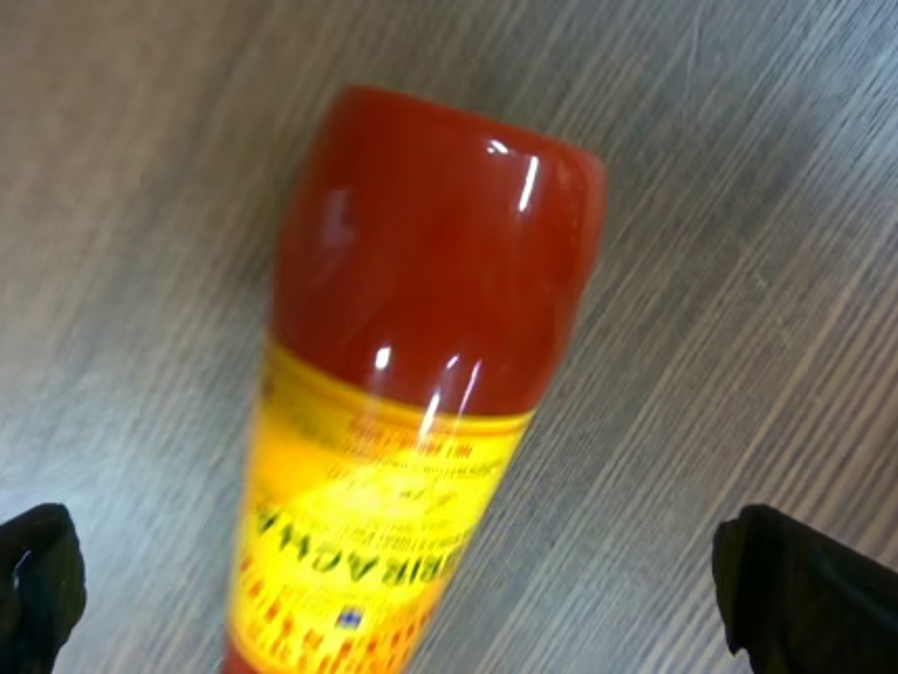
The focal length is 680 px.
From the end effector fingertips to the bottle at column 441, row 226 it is 52mm.
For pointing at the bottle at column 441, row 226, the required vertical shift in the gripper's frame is up.
